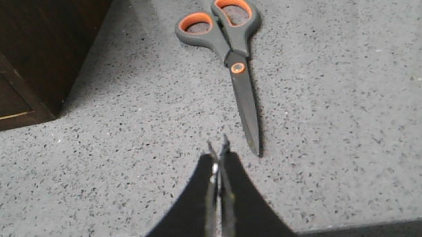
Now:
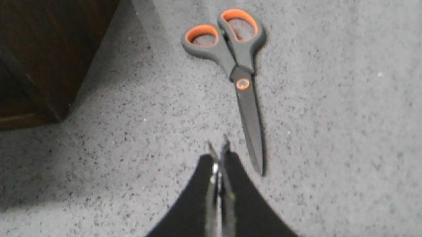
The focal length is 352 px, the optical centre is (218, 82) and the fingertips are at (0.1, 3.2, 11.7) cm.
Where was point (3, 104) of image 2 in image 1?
out of view
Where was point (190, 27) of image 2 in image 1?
[184, 16]
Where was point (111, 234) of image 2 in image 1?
[106, 224]
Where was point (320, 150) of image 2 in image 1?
[319, 128]
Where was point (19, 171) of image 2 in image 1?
[14, 167]
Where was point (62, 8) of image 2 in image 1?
[53, 3]
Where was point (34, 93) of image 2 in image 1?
[26, 90]
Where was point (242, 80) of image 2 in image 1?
[237, 64]
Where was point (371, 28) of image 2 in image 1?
[369, 5]
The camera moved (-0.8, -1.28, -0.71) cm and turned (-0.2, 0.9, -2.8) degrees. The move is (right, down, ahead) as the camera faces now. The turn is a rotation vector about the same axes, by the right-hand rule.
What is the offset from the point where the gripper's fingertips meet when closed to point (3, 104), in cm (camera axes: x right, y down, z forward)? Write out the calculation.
Same point in image 1: out of view, so can't triangulate
Depth by eye ≈ 28.8 cm
Right of the camera ≈ -17.4 cm
Down from the camera ≈ 1.8 cm
From the fingertips = (right, down, depth) − fingertips = (-17.4, 1.8, 28.8) − (0.1, 3.2, 11.7) = (-17.5, -1.4, 17.1) cm
Would the fingertips close on that exact spot? no
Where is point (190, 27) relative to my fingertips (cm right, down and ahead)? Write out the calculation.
Same point in image 1: (184, 16)
Lens distortion: small
Corrected for the turn = (184, 16) rotated by (0.2, -0.9, 2.8) degrees = (182, 13)
Parallax in y = 13 − 27 = -14 px
Pixels from centre = 13 − 82 = -69 px
Depth = (focal length × move down − pixels from centre × move ahead) ÷ parallax = (352 × (-1.28) − (-69) × (-0.71)) ÷ (-14) = (-450.56 − 48.99) ÷ (-14) = -499.55 ÷ (-14) = 35.7 cm
Right of the camera = (x − centre x) × depth ÷ focal length = (190 − 218) × 35.7 ÷ 352 = -2.8 cm
Down from the camera = (y − centre y) × depth ÷ focal length = (27 − 82) × 35.7 ÷ 352 = -5.6 cm
From the fingertips = (right, down, depth) − fingertips = (-2.8, -5.6, 35.7) − (0.1, 3.2, 11.7) = (-2.9, -8.8, 24.0) cm
Would the fingertips close on that exact spot? no
